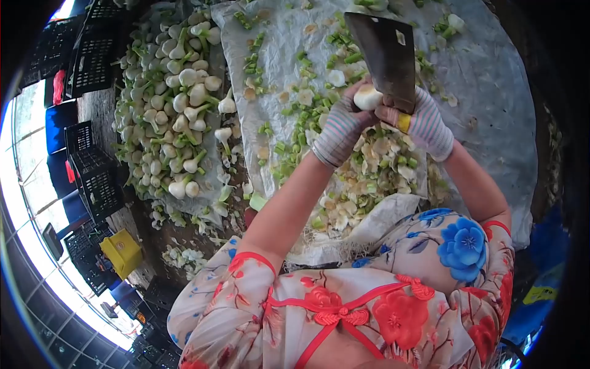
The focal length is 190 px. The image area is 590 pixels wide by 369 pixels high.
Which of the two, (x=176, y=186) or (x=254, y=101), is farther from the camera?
(x=176, y=186)

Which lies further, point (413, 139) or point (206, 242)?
point (206, 242)

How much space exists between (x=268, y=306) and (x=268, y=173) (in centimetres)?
38.3

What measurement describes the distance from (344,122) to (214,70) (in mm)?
457

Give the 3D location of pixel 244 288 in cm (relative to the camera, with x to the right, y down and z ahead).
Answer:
(-5.3, 12.3, 20.7)

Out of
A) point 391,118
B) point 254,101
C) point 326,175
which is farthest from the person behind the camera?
point 254,101

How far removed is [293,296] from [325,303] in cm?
4.1

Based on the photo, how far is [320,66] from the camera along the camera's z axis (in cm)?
38.1

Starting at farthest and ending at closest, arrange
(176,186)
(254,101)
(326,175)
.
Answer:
1. (176,186)
2. (254,101)
3. (326,175)

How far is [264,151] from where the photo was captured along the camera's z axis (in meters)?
0.514

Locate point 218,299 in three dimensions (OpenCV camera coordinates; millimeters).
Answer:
(-86, 138, 194)

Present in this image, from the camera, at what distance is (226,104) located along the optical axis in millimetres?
448

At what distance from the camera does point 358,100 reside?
0.746 feet

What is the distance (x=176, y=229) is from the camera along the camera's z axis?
84.4cm

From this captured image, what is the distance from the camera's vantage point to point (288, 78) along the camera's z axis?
1.381 feet

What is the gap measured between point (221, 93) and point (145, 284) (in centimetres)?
209.9

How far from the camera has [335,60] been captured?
0.361 m

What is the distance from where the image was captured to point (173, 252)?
0.904m

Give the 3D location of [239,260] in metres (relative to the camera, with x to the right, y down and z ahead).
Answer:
(-0.069, 0.104, 0.253)

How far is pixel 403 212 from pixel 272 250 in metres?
0.330

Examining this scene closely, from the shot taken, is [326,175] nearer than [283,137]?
Yes

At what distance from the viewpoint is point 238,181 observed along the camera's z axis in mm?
587

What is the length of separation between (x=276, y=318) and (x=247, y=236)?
13.9 centimetres
